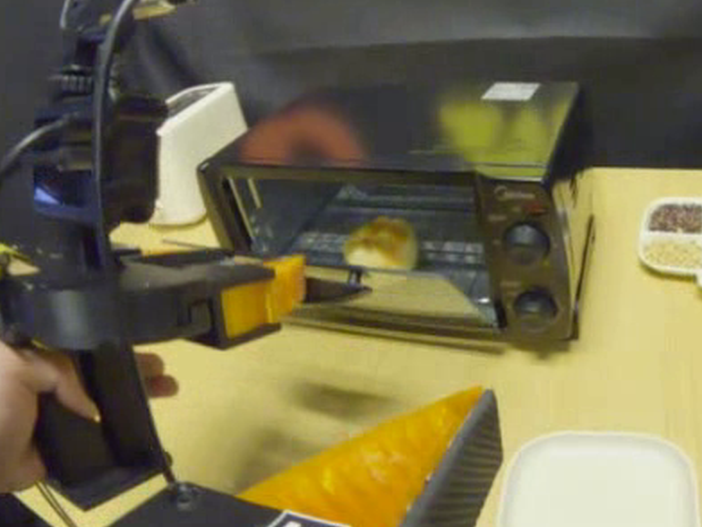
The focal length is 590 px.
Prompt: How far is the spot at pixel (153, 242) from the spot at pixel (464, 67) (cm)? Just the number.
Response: 58.3

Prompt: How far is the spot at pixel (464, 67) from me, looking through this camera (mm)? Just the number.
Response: 854

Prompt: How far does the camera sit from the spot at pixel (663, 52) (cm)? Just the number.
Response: 68.8

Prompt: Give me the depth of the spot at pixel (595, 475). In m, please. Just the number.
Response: 0.374

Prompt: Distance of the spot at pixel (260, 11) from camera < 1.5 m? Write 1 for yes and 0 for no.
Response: 1

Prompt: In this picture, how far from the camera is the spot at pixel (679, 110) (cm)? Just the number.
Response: 72.4

